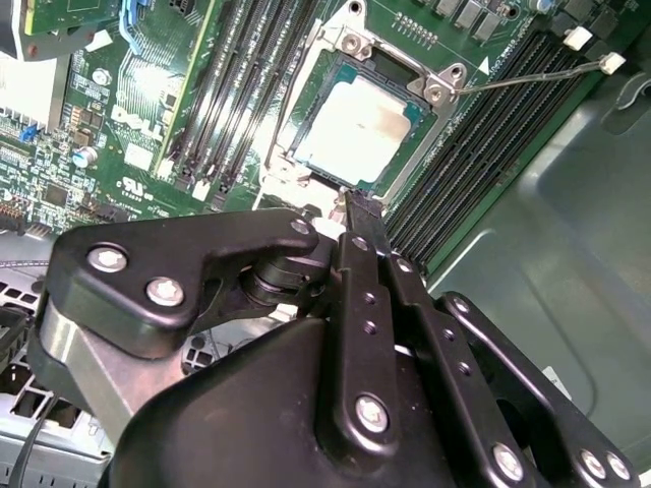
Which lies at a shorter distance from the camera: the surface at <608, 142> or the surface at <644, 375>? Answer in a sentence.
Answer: Of the surface at <608, 142> and the surface at <644, 375>, the camera is closer to the surface at <644, 375>.
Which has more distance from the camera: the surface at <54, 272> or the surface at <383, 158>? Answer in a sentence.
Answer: Of the surface at <383, 158> and the surface at <54, 272>, the one farther from the camera is the surface at <383, 158>.
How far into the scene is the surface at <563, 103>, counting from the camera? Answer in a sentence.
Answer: The surface at <563, 103> has a depth from the camera of 0.195 m.
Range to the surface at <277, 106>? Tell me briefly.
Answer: The surface at <277, 106> sits 0.196 m from the camera.
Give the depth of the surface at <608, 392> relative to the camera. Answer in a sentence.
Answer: From the viewpoint of this photo, the surface at <608, 392> is 0.133 m away.
